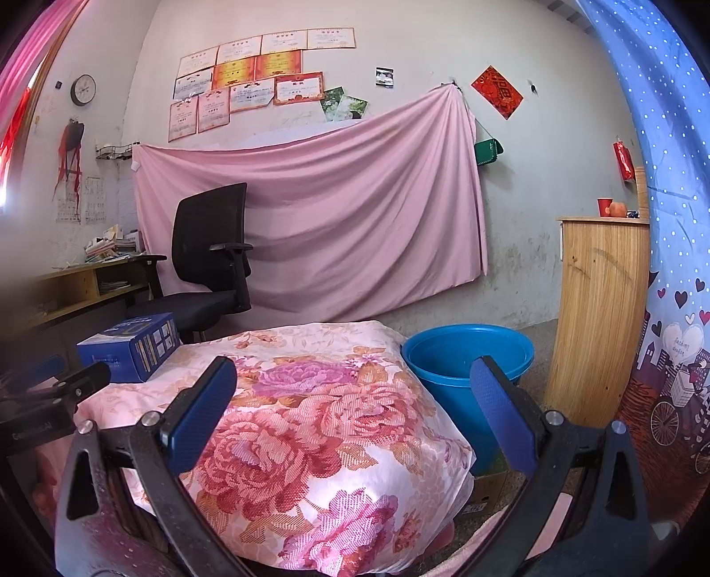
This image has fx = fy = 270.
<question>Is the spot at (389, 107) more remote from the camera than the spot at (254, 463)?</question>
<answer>yes</answer>
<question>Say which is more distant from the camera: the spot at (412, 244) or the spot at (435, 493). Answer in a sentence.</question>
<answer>Checking the spot at (412, 244) against the spot at (435, 493), the farther from the camera turns out to be the spot at (412, 244).</answer>
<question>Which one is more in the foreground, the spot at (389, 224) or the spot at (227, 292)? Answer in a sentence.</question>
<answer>Of the spot at (389, 224) and the spot at (227, 292), the camera is closer to the spot at (227, 292).</answer>
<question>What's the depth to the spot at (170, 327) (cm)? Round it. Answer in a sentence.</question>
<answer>Seen from the camera, the spot at (170, 327) lies at a depth of 47cm.</answer>
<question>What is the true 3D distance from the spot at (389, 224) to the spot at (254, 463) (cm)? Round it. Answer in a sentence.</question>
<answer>Measured in 3D, the distance from the spot at (389, 224) to the spot at (254, 463) is 126cm.</answer>
